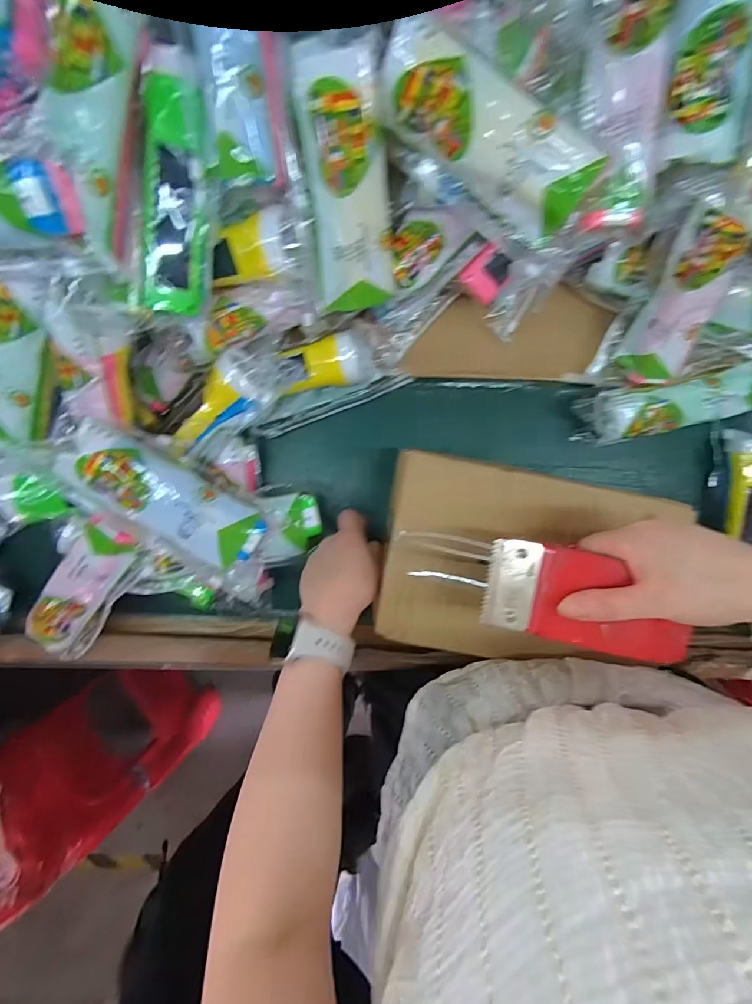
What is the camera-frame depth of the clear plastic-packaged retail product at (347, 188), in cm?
32.7
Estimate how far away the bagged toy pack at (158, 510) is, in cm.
38.5
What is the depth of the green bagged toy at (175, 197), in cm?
31.4
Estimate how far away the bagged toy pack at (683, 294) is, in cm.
39.5
